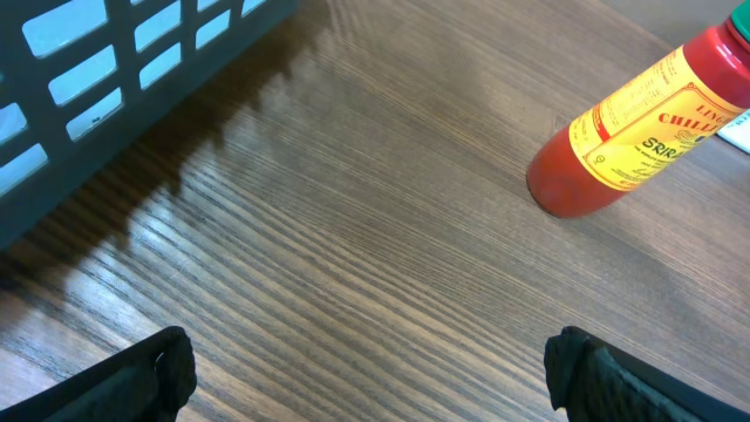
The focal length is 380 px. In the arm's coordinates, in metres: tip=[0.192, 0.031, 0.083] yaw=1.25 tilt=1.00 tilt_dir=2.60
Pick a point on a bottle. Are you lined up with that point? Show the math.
Bottle: pixel (675, 104)
Going straight down, the gripper lands at: (306, 380)
Gap right in the picture ≈ 0.163 m
Gap up in the picture ≈ 0.129 m
Picture right, in the arm's axes = (cos(yaw), sin(yaw)) = (cos(1.25), sin(1.25)) = (0.315, 0.949)
Picture up, in the arm's axes = (-sin(yaw), cos(yaw)) = (-0.949, 0.315)
Move = gap right × picture right + gap up × picture up = 0.163 × (0.315, 0.949) + 0.129 × (-0.949, 0.315) = (-0.071, 0.195) m
New position = tip + move = (0.192, 0.031) + (-0.071, 0.195) = (0.121, 0.226) m
Distance to move = √((-0.071)² + 0.195²) = 0.208 m
Lined up (within 0.02 m)? 0.208 ≥ 0.02, so no
